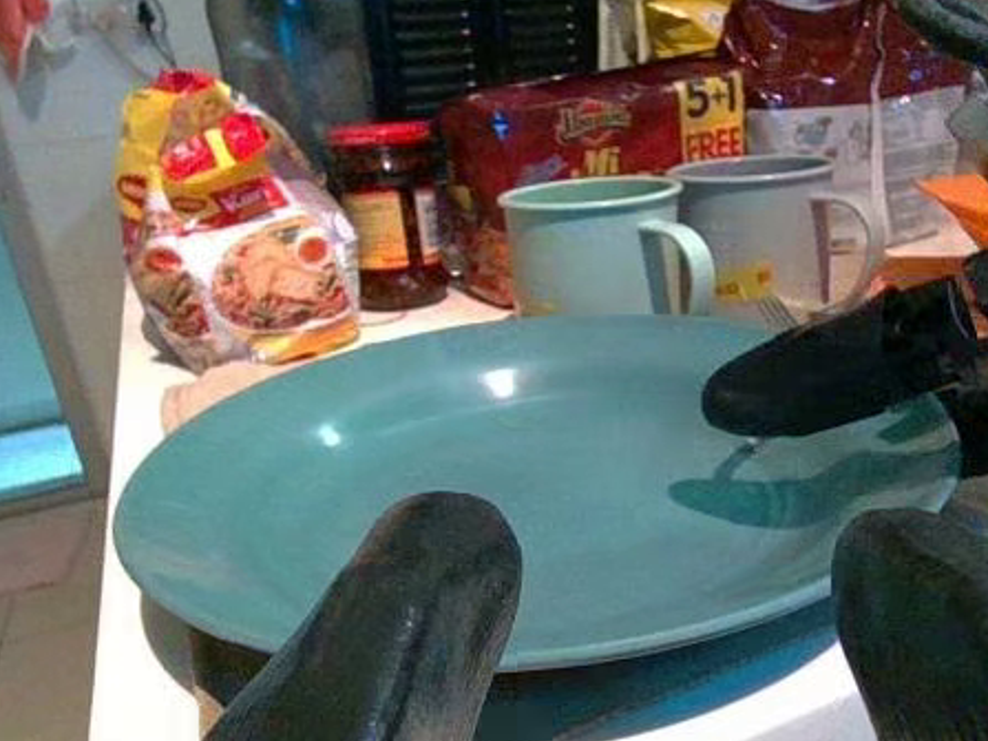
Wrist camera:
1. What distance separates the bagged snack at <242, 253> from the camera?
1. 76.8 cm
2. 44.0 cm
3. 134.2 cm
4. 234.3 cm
2.
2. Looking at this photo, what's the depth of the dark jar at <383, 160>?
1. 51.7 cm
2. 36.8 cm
1.
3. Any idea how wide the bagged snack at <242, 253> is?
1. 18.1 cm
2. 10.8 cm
2.
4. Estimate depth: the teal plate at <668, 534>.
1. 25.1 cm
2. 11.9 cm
1.
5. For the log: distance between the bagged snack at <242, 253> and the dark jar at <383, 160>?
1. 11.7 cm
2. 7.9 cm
1.
